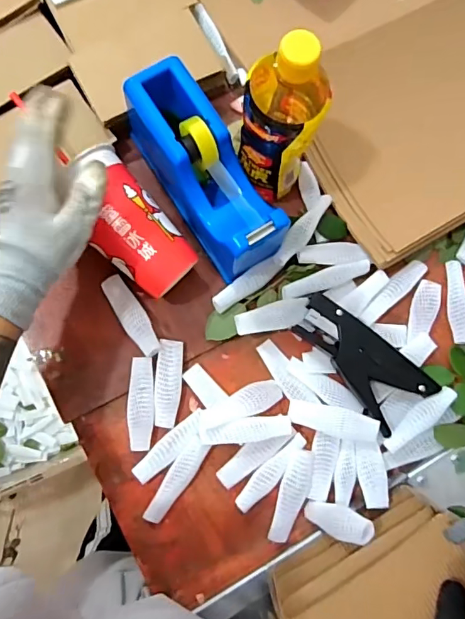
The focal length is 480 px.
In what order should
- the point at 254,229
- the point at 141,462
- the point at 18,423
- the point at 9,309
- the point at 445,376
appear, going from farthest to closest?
the point at 18,423 → the point at 445,376 → the point at 141,462 → the point at 254,229 → the point at 9,309

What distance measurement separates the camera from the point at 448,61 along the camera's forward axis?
55.2cm

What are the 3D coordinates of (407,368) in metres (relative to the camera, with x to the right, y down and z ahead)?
(0.176, 0.059, 0.481)

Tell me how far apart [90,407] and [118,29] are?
1.298 feet

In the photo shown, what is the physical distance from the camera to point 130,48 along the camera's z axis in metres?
0.505

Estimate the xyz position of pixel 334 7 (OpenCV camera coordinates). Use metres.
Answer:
(0.118, -0.348, 0.550)

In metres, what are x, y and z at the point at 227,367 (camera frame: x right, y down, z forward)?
(-0.005, 0.060, 0.491)

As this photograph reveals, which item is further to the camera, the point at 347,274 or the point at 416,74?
the point at 416,74

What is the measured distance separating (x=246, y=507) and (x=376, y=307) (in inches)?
9.43

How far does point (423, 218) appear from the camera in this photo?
0.510 meters

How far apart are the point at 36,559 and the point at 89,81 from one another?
1.221 meters

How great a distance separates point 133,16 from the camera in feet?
1.669

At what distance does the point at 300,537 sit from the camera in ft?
1.538

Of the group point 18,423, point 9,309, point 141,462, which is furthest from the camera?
point 18,423

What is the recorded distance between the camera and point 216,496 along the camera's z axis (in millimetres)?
475

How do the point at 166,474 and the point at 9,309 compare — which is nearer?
the point at 9,309

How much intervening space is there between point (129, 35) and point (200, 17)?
85 mm

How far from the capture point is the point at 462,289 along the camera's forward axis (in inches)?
20.28

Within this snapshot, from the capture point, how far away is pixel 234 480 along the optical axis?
0.470 meters

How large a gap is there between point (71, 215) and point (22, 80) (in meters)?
0.231

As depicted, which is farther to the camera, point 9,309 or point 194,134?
point 194,134

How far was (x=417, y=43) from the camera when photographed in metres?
0.554

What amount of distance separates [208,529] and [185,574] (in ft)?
0.149
